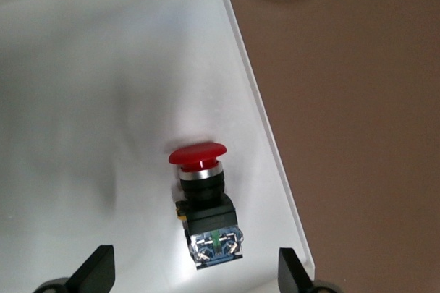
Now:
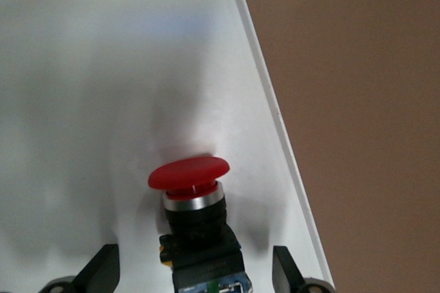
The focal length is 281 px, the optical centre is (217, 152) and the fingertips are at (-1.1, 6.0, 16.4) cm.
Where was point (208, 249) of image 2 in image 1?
[211, 208]
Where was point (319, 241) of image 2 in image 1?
[295, 208]
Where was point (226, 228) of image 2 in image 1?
[224, 194]
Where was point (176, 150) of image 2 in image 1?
[187, 138]
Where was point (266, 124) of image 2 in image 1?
[254, 119]
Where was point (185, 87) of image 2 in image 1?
[193, 92]
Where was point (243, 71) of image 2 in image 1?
[237, 79]
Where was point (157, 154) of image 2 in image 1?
[172, 141]
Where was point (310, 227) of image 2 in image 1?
[289, 198]
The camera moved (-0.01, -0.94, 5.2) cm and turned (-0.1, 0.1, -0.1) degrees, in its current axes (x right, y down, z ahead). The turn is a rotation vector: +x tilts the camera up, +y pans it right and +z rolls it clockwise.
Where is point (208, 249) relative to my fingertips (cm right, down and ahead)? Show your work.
Same point in image 1: (211, 208)
Lens distortion: small
Corrected for the turn = (211, 208) rotated by (0.1, -0.1, 0.1) degrees = (210, 207)
Parallax in y = 207 − 249 = -42 px
Pixels from centre = 207 − 152 = 55 px
Depth = (focal length × move down − pixels from centre × move ahead) / parallax = (281 × (-0.94) − 55 × 5.2) / (-42) = (-264.14 − 286) / (-42) = -550.14 / (-42) = 13.1 cm
Right of the camera = (x − centre x) × depth / focal length = (208 − 217) × 13.1 / 281 = -0.4 cm
Down from the camera = (y − centre y) × depth / focal length = (249 − 152) × 13.1 / 281 = 4.5 cm
From the fingertips = (right, down, depth) − fingertips = (-0.4, 4.5, 13.1) − (-1.1, 6.0, 16.4) = (0.7, -1.5, -3.3) cm
Between the fingers? maybe
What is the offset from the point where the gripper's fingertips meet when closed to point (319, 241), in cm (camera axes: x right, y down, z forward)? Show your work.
Same point in image 1: (295, 208)
Lens distortion: small
Corrected for the turn = (295, 208) rotated by (0.1, -0.1, 0.1) degrees = (294, 208)
Parallax in y = 208 − 241 = -33 px
Pixels from centre = 208 − 152 = 56 px
Depth = (focal length × move down − pixels from centre × move ahead) / parallax = (281 × (-0.94) − 56 × 5.2) / (-33) = (-264.14 − 291.2) / (-33) = -555.34 / (-33) = 16.8 cm
Right of the camera = (x − centre x) × depth / focal length = (319 − 217) × 16.8 / 281 = 6.1 cm
Down from the camera = (y − centre y) × depth / focal length = (241 − 152) × 16.8 / 281 = 5.3 cm
From the fingertips = (right, down, depth) − fingertips = (6.1, 5.3, 16.8) − (-1.1, 6.0, 16.4) = (7.2, -0.7, 0.4) cm
Between the fingers? no
